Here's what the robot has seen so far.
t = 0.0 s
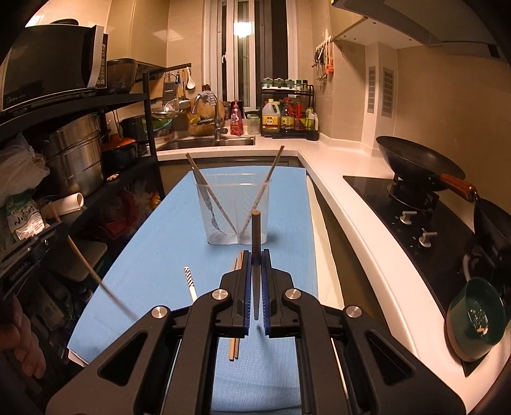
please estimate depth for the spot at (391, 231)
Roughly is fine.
about 381 millimetres
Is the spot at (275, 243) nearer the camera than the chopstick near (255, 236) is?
no
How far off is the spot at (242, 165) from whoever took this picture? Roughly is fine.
about 1053 millimetres
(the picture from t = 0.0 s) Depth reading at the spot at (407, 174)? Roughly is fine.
about 427 millimetres
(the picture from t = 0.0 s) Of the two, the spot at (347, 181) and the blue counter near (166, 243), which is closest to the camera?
the blue counter near (166, 243)
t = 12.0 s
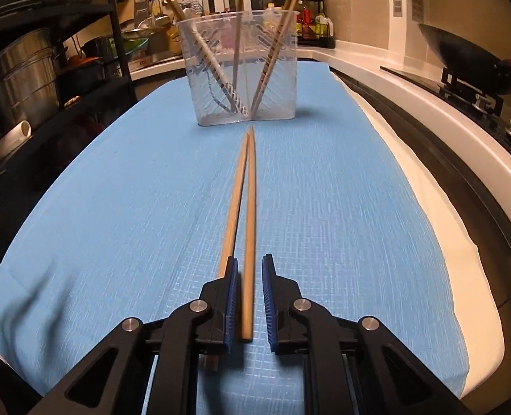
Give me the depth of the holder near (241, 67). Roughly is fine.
about 243 millimetres
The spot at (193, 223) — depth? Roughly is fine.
about 161 millimetres
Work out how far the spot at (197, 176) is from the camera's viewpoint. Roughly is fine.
about 203 millimetres
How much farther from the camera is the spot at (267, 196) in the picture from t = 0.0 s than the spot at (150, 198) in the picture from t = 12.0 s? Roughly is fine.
211 millimetres
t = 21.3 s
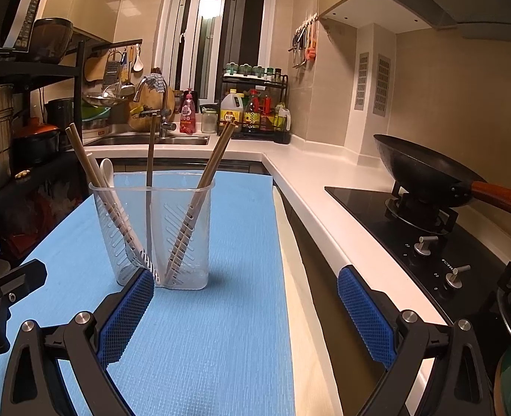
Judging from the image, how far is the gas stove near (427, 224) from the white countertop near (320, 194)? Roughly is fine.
about 288 millimetres
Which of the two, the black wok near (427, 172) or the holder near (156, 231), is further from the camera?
the black wok
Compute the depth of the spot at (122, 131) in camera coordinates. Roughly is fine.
about 1259 millimetres
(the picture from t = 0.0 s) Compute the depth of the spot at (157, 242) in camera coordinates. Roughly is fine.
about 455 millimetres
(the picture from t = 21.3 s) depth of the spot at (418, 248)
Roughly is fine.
about 313 millimetres
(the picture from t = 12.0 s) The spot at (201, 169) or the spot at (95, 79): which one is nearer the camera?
the spot at (201, 169)
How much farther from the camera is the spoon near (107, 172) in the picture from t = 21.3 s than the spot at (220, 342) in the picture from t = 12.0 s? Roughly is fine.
175 millimetres
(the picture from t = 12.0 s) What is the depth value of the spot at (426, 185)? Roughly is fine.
about 178 millimetres
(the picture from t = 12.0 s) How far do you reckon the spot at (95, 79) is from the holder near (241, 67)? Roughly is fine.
about 780 millimetres
